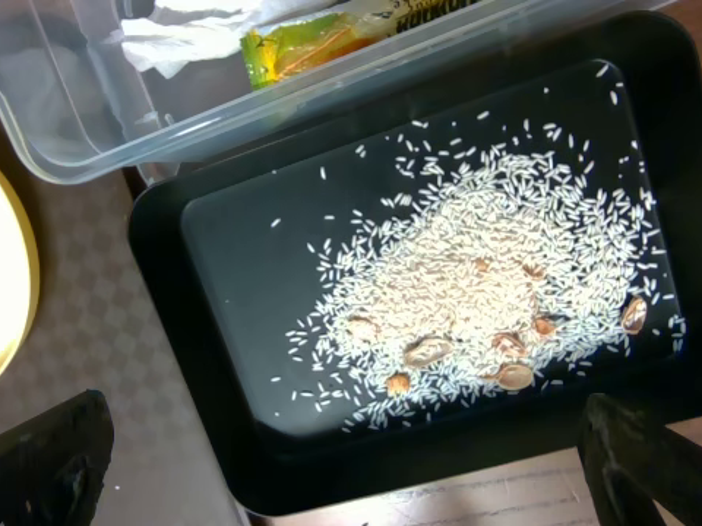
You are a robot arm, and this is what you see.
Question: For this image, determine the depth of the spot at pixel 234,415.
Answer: 10.9 inches

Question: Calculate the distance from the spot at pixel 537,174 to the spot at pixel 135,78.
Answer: 8.7 inches

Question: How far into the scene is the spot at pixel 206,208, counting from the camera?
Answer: 10.5 inches

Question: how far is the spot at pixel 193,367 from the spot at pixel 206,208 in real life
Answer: 3.5 inches

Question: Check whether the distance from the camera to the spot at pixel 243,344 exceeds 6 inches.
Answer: yes

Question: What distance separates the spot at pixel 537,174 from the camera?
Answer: 9.8 inches

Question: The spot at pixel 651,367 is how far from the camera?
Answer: 10.4 inches

